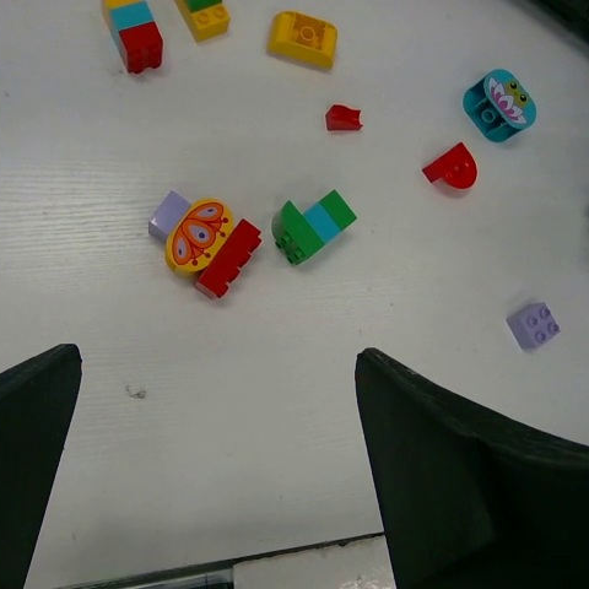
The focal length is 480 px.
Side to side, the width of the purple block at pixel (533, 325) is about 4 cm.
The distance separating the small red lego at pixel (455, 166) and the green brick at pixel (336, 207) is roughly 14 cm.
